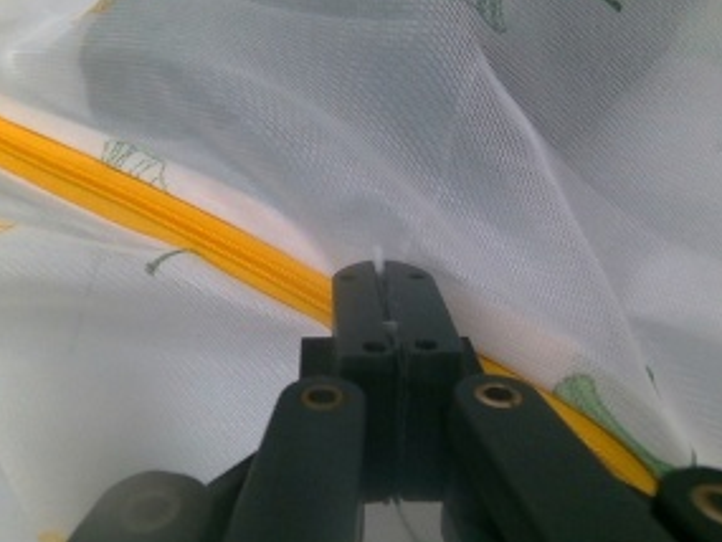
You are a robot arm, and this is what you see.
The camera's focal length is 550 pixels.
[INFO] viewer distance to point 196,160: 0.138 metres.
[INFO] point 449,457 depth (from camera): 0.078 metres.
[INFO] closest to lens, point 637,196 or point 589,419: Point 589,419.
[INFO] point 589,419 distance from point 637,196: 0.087 metres.
[INFO] measured depth of point 449,252: 0.119 metres.
